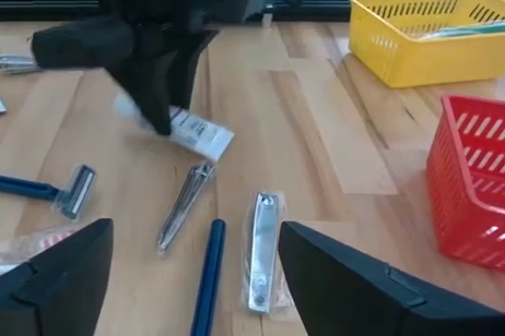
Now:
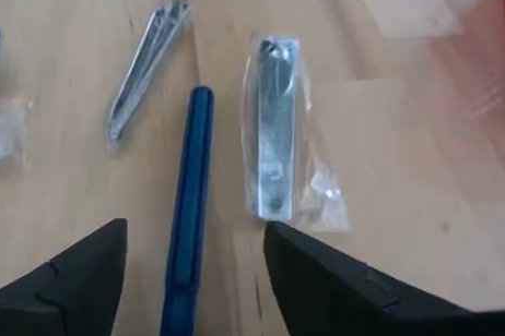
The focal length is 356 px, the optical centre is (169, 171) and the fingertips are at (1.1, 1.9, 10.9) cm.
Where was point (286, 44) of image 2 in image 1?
[274, 196]
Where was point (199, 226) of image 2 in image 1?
[213, 301]
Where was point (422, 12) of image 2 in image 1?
[371, 177]
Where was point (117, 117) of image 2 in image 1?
[165, 235]
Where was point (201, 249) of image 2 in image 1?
[212, 319]
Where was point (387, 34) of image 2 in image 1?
[345, 191]
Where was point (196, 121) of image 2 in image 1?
[214, 241]
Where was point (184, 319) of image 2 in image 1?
out of view
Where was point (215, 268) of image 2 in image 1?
out of view
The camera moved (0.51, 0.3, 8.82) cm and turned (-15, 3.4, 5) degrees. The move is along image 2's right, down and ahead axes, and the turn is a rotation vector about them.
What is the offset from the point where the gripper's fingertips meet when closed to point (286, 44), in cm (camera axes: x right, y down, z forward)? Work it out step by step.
Match in image 1: (274, 196)
Lens distortion: small
Corrected for the turn = (274, 196) rotated by (15, -3.4, -5) degrees = (251, 94)
Disparity in y = 94 - 44 = 50 px
Pixels from centre = 94 - 171 = -77 px
Depth = (focal length × move down - pixels from centre × move ahead) / disparity = (356 × 0.3 - (-77) × 8.82) / 50 = (106.8 - (-679.14)) / 50 = 785.94 / 50 = 15.7 cm
Right of the camera = (x - centre x) × depth / focal length = (286 - 169) × 15.7 / 356 = 5.2 cm
Down from the camera = (y - centre y) × depth / focal length = (44 - 171) × 15.7 / 356 = -5.6 cm
Offset = (right, down, depth) - fingertips = (5.2, -5.6, 15.7) - (1.1, 1.9, 10.9) = (4.1, -7.5, 4.8) cm
Is that point where the fingertips would close? no
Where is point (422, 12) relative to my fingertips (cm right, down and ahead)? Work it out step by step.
Match in image 1: (371, 177)
Lens distortion: small
Corrected for the turn = (371, 177) rotated by (15, -3.4, -5) degrees = (346, 66)
Disparity in x = 346 - 422 = -76 px
Pixels from centre = 346 - 169 = 177 px
Depth = (focal length × move right - pixels from centre × move ahead) / disparity = (356 × 0.51 - 177 × 8.82) / (-76) = (181.56 - 1561.14) / (-76) = -1379.58 / (-76) = 18.2 cm
Right of the camera ≈ 13.1 cm
Down from the camera ≈ -8.3 cm
Offset = (right, down, depth) - fingertips = (13.1, -8.3, 18.2) - (1.1, 1.9, 10.9) = (12.0, -10.2, 7.3) cm
Is that point where the fingertips would close? no
